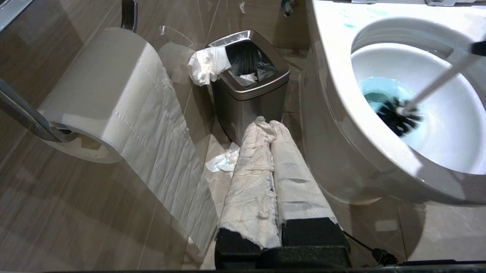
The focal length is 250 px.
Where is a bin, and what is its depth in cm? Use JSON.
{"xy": [247, 99], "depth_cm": 64.6}
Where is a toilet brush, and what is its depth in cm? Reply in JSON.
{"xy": [392, 109], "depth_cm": 64.8}
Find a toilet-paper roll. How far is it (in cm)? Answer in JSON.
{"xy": [112, 99], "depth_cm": 20.4}
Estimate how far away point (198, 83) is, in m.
0.65
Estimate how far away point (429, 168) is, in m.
0.37
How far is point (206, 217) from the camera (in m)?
0.52
